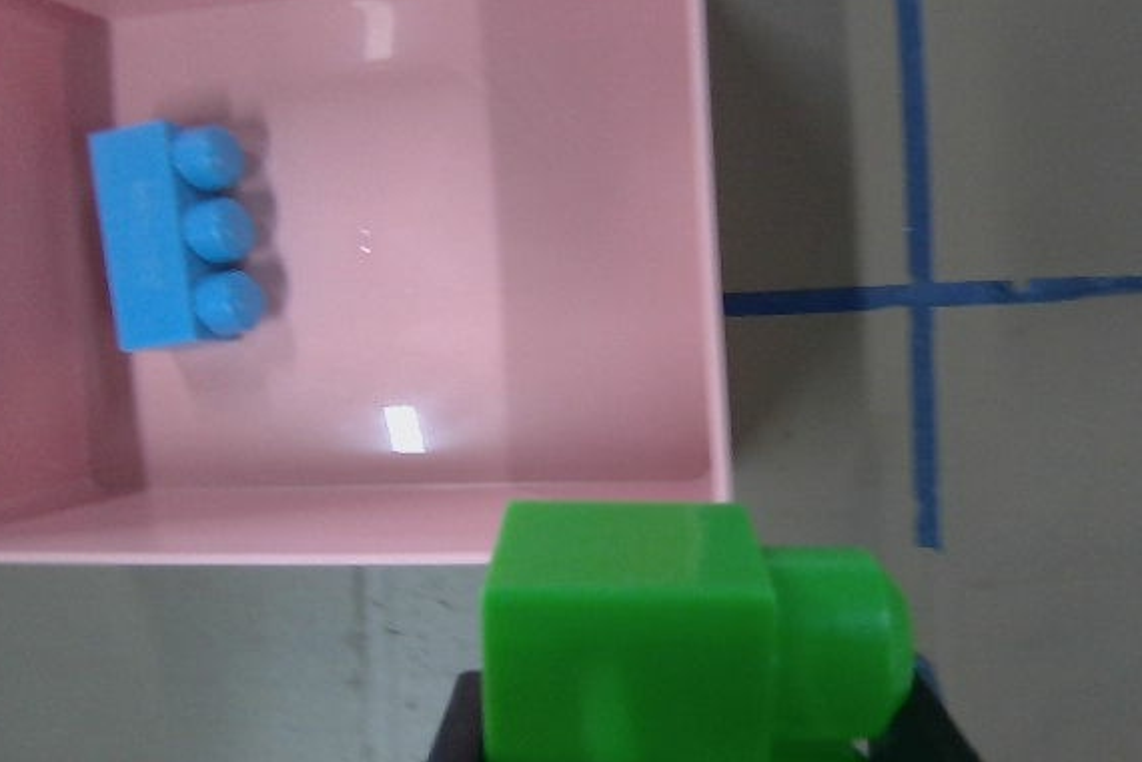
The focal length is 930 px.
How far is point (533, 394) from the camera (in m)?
0.394
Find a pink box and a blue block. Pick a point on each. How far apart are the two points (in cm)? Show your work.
Pink box: pixel (459, 83), depth: about 39.1 cm
Blue block: pixel (175, 237), depth: about 37.8 cm
Offset across the image: about 13.1 cm
Depth offset = 39.1 - 37.8 = 1.3 cm
Distance = sqrt(offset across the image^2 + depth offset^2) = sqrt(13.1^2 + 1.3^2) = 13.2 cm
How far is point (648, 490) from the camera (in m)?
0.382
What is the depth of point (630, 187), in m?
0.382
